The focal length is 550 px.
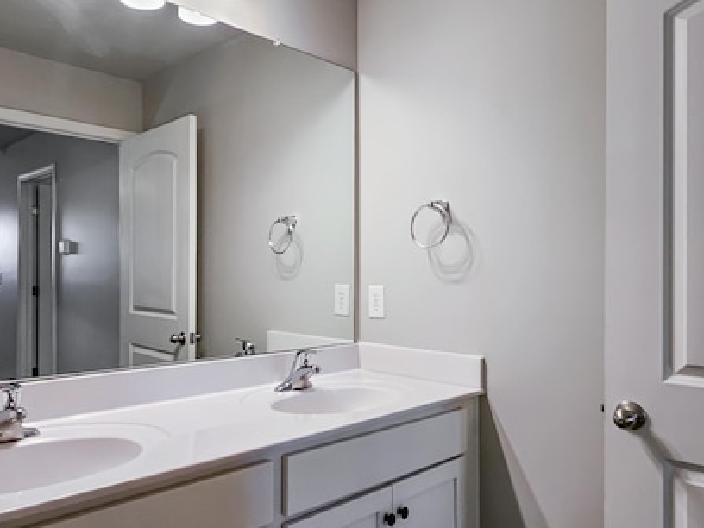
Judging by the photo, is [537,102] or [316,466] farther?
[537,102]

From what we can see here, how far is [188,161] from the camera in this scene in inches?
67.2

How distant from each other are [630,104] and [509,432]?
940 millimetres

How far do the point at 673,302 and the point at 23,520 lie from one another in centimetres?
127

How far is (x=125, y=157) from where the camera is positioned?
5.00 ft

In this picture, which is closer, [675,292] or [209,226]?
[675,292]

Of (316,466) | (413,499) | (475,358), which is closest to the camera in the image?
(316,466)

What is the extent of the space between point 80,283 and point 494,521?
1.39 m

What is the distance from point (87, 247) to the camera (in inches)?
58.1

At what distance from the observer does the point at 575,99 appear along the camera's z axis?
1.50 meters

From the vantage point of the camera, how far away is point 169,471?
3.04 feet

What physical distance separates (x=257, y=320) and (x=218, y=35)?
0.92 meters

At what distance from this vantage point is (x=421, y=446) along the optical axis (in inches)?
57.5

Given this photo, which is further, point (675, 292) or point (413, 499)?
point (413, 499)

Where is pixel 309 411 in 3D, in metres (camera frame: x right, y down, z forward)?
(-0.13, 0.45, 1.63)

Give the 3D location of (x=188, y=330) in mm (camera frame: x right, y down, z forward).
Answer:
(-501, 204, 1641)

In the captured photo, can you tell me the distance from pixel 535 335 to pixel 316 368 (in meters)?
0.67

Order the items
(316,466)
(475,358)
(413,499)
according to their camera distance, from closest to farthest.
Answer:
(316,466) → (413,499) → (475,358)

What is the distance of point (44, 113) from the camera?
137 centimetres

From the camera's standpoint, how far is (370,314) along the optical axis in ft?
6.53

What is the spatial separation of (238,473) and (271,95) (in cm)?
131

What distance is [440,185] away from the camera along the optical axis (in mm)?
1773

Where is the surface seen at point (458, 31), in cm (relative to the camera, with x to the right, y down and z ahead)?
(33, -73, 175)
